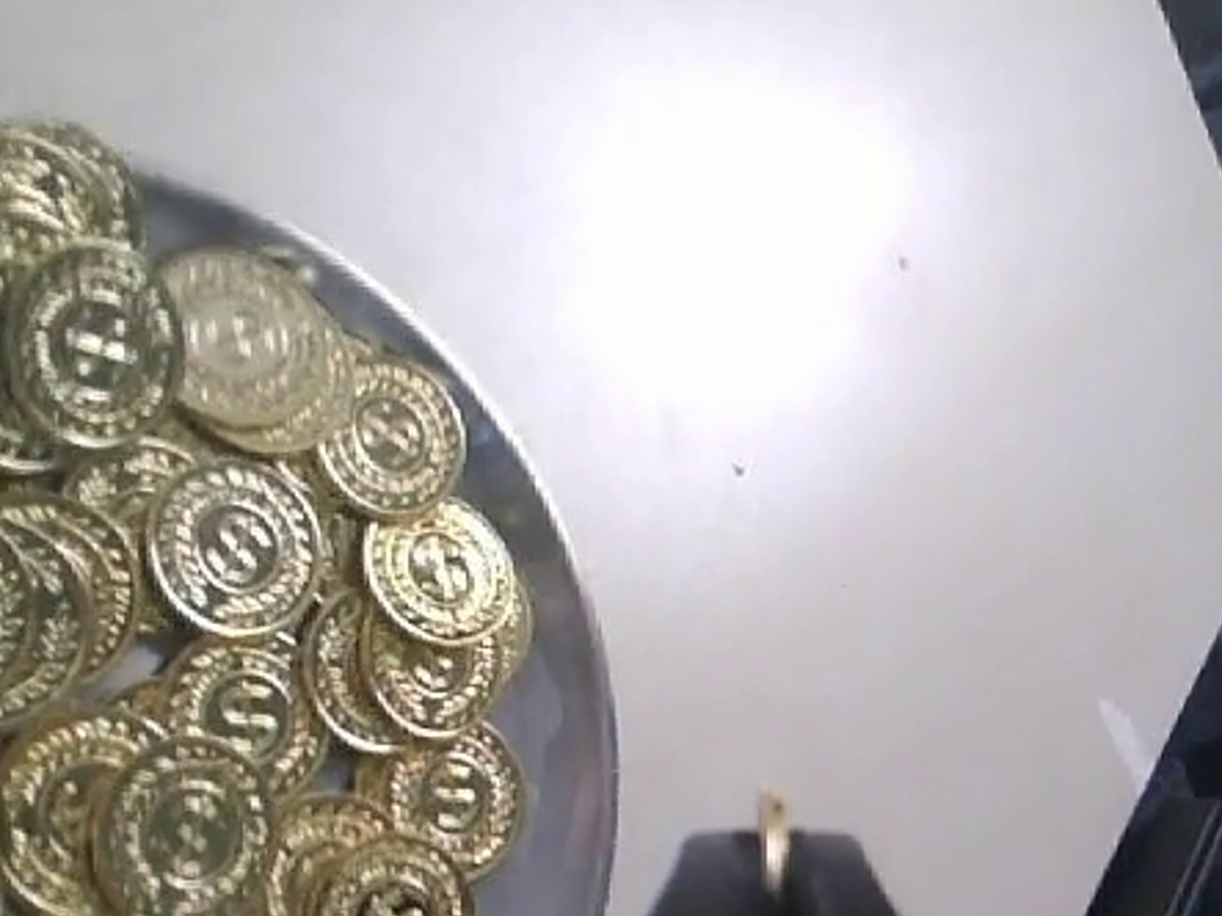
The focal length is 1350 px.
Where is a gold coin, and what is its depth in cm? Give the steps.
Pixel: (183, 823)
Edge pixels: (96, 814), (264, 859)
Size in pixels = √((264 - 96)² + (859 - 814)²) = 174 px
Physical size ≈ 3.1 cm
Distance = focal length · physical size / size in pixels = 1350 · 3.1 / 174 = 24.1 cm
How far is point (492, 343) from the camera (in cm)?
31.3
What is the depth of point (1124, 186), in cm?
62.9
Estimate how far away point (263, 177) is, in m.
0.28
